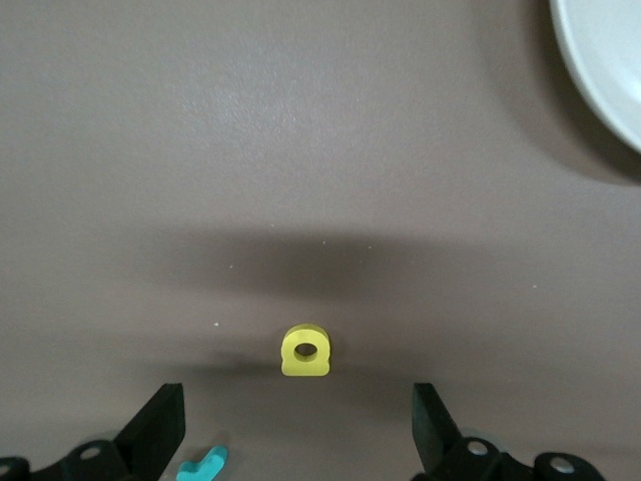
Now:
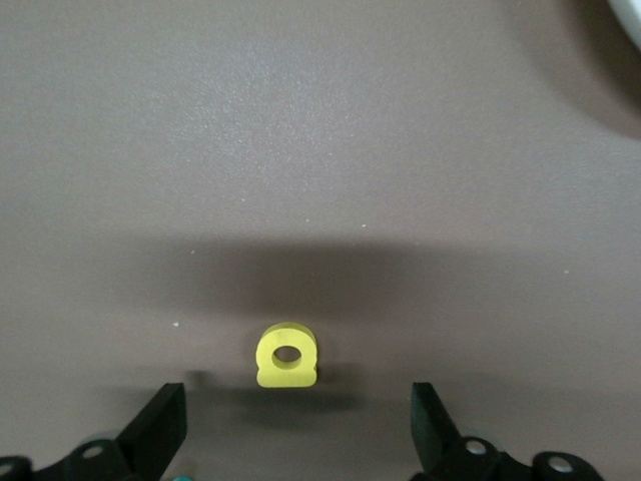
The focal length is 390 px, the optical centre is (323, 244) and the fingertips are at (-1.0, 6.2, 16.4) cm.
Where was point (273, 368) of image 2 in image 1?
[294, 361]
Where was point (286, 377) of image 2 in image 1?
[305, 368]
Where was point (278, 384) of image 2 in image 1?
[298, 373]
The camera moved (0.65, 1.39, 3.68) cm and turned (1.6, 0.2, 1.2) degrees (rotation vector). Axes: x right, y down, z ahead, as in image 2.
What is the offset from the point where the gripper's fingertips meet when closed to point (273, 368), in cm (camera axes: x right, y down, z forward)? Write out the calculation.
In image 1: (294, 361)
Lens distortion: small
Without the rotation = (294, 361) rotated by (-1.6, -0.2, -1.2) degrees = (295, 374)
Disparity in x = 295 - 273 = 22 px
Pixels from centre = 295 - 323 = -28 px
Depth = (focal length · move right - pixels from centre · move ahead) / disparity = (390 · 0.65 - (-28) · 3.68) / 22 = (253.5 - (-103.04)) / 22 = 356.54 / 22 = 16.2 cm
Right of the camera = (x - centre x) · depth / focal length = (273 - 323) · 16.2 / 390 = -2.1 cm
Down from the camera = (y - centre y) · depth / focal length = (368 - 244) · 16.2 / 390 = 5.2 cm
From the fingertips = (right, down, depth) - fingertips = (-2.1, 5.2, 16.2) - (-1.0, 6.2, 16.4) = (-1.1, -1.0, -0.2) cm
Between the fingers? maybe
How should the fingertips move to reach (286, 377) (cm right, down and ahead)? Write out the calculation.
In image 1: (305, 368)
Lens distortion: small
Without the rotation = (305, 368) rotated by (-1.6, -0.2, -1.2) degrees = (306, 380)
Disparity in x = 306 - 286 = 20 px
Pixels from centre = 306 - 323 = -17 px
Depth = (focal length · move right - pixels from centre · move ahead) / disparity = (390 · 0.65 - (-17) · 3.68) / 20 = (253.5 - (-62.56)) / 20 = 316.06 / 20 = 15.8 cm
Right of the camera = (x - centre x) · depth / focal length = (286 - 323) · 15.8 / 390 = -1.5 cm
Down from the camera = (y - centre y) · depth / focal length = (377 - 244) · 15.8 / 390 = 5.4 cm
From the fingertips = (right, down, depth) - fingertips = (-1.5, 5.4, 15.8) - (-1.0, 6.2, 16.4) = (-0.5, -0.8, -0.6) cm
Between the fingers? yes
